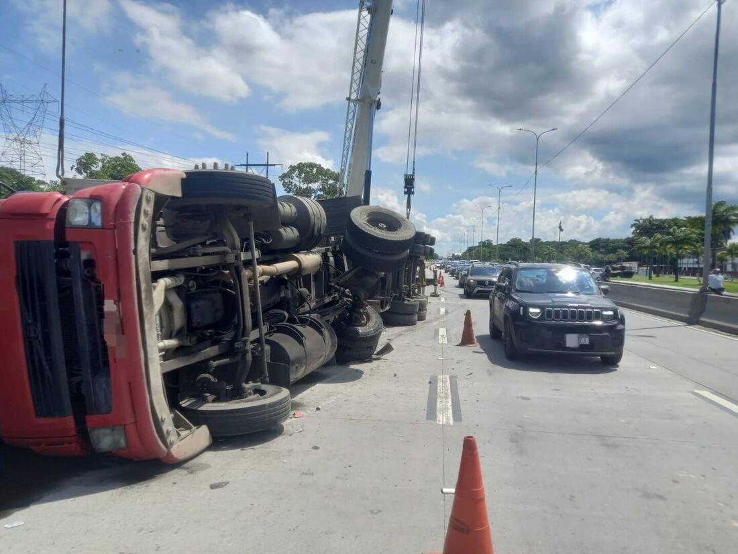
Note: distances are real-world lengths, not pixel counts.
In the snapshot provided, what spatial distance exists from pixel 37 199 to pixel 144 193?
0.77 m

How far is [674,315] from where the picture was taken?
17.8 metres

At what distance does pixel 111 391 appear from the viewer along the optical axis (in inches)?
157

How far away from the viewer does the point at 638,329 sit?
15.1 metres

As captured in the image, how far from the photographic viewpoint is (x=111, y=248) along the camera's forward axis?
12.9 ft

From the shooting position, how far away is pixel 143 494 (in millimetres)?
4012

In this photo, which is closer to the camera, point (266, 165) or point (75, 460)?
point (75, 460)

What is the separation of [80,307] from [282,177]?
3751cm

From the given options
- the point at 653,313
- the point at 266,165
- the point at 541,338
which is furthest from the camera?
the point at 266,165

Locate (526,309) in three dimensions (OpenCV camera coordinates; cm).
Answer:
(258, 54, 912)

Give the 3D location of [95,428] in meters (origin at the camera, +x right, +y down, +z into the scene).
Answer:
(-1.97, 1.09, 4.01)

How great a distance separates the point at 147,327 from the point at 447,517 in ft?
8.20

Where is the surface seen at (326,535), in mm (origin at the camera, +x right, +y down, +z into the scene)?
(-267, 1621, 3498)

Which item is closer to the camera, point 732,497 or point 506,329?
point 732,497

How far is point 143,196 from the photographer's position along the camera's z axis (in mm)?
4109

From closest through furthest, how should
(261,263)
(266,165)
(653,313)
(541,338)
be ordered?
(261,263) → (541,338) → (653,313) → (266,165)

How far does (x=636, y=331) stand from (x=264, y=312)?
11.3 meters

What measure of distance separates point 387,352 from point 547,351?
2.75 metres

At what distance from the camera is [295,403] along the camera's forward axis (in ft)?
21.5

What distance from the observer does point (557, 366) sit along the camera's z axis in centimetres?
923

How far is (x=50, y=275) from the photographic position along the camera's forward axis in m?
4.02

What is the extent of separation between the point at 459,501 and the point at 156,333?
252 cm

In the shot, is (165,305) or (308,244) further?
(308,244)
